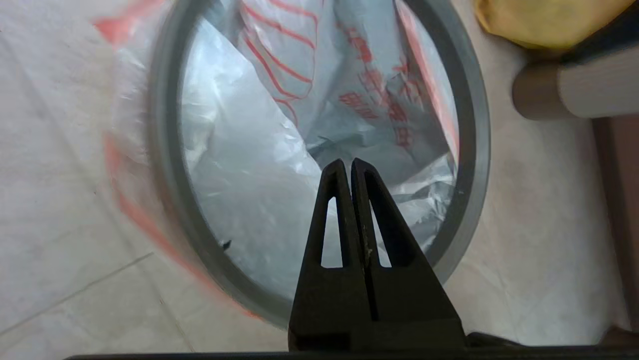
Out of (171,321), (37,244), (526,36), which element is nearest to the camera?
(37,244)

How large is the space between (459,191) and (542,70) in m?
0.62

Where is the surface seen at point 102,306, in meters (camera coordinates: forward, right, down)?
(0.381, -0.254, 0.143)

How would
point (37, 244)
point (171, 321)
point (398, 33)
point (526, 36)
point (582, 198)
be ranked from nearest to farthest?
point (398, 33)
point (37, 244)
point (171, 321)
point (526, 36)
point (582, 198)

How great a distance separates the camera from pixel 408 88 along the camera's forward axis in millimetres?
262

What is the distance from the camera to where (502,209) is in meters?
0.81

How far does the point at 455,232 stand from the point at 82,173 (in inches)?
15.71

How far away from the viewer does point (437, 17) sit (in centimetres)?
24.6

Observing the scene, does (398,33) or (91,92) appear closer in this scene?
(398,33)

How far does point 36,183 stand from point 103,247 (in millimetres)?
97

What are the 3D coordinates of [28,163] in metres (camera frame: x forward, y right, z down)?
(0.352, -0.315, -0.024)

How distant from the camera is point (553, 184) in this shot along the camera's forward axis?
0.92 metres

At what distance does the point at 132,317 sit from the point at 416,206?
1.202 ft

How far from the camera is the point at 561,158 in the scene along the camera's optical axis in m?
0.94

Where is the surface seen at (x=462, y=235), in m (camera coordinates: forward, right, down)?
(0.241, 0.108, 0.038)

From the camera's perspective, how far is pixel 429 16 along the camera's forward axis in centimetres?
24.8

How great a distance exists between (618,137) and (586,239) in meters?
0.32

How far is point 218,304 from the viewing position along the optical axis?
445 mm

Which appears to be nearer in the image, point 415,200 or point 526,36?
point 415,200

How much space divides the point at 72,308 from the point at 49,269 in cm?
5.1

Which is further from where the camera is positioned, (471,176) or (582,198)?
(582,198)

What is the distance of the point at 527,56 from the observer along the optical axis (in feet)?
2.46

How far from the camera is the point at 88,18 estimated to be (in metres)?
0.38
